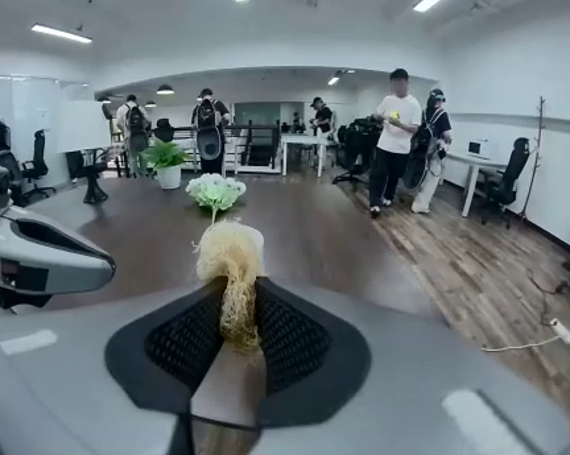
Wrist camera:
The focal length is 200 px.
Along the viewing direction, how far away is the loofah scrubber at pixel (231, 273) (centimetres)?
About 10.1 cm.

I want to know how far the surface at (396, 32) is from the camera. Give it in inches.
About 95.1 in.

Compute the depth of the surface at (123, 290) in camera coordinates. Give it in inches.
About 10.1 in.

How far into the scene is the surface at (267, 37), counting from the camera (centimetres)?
About 248.5 cm.

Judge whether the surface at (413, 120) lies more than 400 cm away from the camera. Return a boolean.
False

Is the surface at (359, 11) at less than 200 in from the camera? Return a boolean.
True

